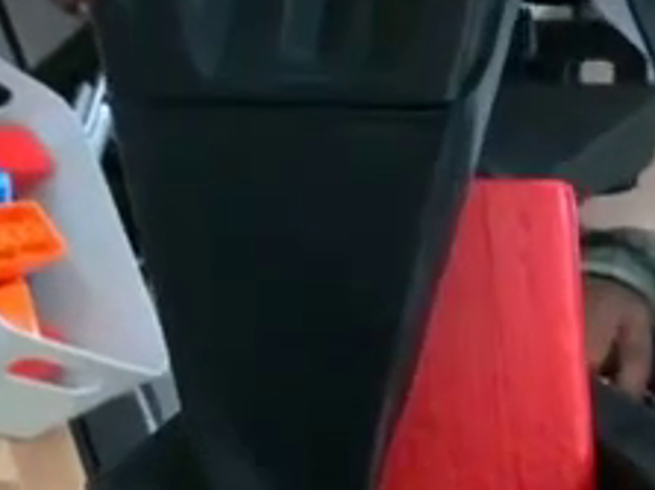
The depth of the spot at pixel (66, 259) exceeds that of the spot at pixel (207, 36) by 46 cm.
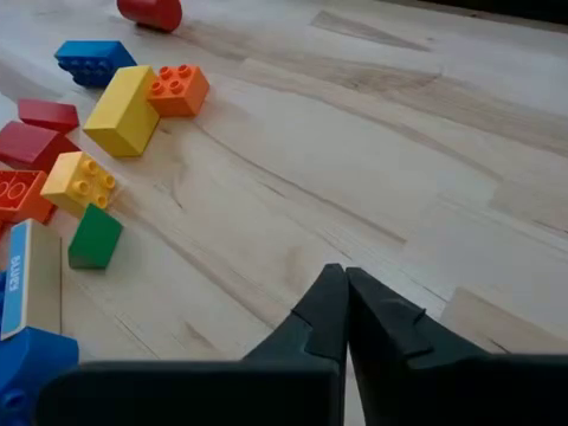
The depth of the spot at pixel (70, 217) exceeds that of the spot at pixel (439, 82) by 4 cm.
